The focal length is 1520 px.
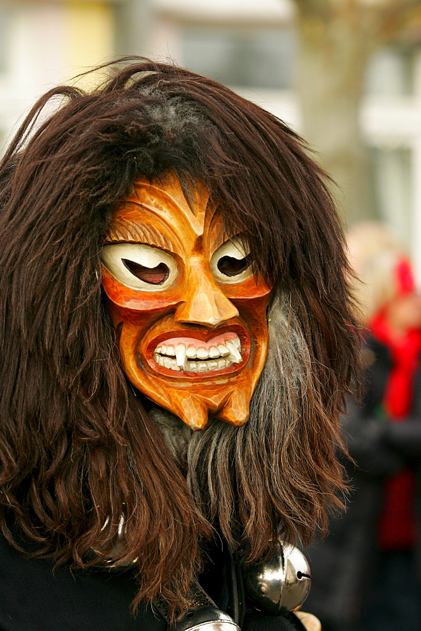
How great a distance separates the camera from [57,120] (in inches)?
88.7

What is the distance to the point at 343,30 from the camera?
719 centimetres

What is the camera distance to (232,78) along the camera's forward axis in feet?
34.4

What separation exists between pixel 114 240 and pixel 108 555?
0.46m

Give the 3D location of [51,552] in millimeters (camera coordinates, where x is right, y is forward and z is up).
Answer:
(-239, 2283, -355)

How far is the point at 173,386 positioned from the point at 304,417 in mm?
269

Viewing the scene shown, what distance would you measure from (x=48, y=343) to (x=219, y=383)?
0.29m

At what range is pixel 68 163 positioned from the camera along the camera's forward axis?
2.17 meters

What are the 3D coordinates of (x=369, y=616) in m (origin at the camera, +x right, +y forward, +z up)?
(0.56, 5.32, -1.05)

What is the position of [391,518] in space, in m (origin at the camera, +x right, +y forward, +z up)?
(0.62, 5.17, -0.69)

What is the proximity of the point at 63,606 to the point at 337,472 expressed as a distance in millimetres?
527

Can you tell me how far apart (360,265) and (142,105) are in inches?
119

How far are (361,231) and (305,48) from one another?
2.06 m

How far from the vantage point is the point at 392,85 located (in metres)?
11.6

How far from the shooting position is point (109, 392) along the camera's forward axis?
221 cm

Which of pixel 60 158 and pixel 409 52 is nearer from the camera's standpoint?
pixel 60 158

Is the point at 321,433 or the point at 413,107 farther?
the point at 413,107

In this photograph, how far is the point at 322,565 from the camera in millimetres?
4730

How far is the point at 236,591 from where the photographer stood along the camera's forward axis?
251 cm

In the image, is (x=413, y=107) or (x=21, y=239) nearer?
(x=21, y=239)

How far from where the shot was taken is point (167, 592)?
7.35 feet
